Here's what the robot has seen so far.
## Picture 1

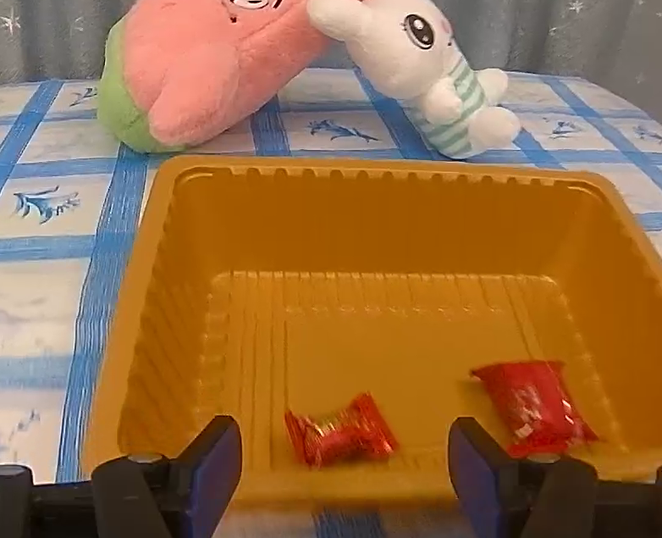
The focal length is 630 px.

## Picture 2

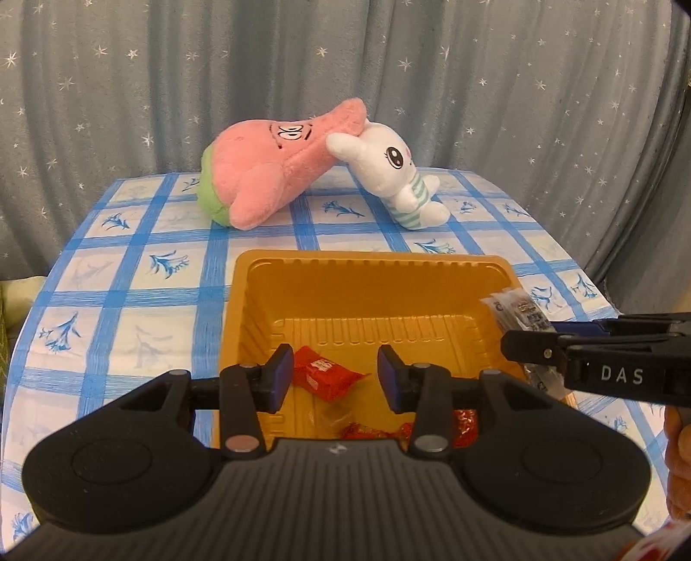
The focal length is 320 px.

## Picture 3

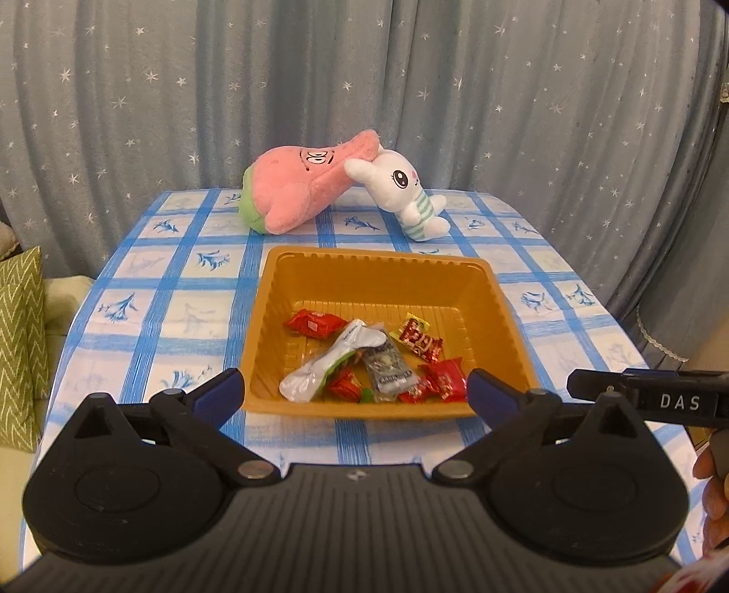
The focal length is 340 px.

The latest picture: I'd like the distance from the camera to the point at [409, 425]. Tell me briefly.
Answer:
Roughly 31.5 centimeters from the viewpoint.
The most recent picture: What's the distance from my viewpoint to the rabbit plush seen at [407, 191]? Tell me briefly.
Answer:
The depth is 49.2 centimeters.
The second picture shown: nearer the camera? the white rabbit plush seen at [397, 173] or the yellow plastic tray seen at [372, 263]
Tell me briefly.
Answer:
I'd say the yellow plastic tray.
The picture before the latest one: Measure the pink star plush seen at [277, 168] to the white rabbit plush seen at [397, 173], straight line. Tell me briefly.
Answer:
I get 14.5 centimeters.
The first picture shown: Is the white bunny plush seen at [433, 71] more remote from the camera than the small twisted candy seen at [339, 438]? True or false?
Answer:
True.
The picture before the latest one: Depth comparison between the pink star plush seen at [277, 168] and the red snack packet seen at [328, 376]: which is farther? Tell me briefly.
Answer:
It would be the pink star plush.
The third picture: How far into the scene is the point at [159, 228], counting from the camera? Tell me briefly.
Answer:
I'd say 52.2 centimeters.
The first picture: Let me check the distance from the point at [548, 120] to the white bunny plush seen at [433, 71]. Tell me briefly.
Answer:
The distance is about 21.4 centimeters.
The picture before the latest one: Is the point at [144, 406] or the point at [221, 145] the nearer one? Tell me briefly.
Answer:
The closer one is the point at [144, 406].
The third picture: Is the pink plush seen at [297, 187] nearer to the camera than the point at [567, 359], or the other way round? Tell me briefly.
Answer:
That's the point at [567, 359].
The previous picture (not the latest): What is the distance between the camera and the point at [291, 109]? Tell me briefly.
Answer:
About 54.1 centimeters.
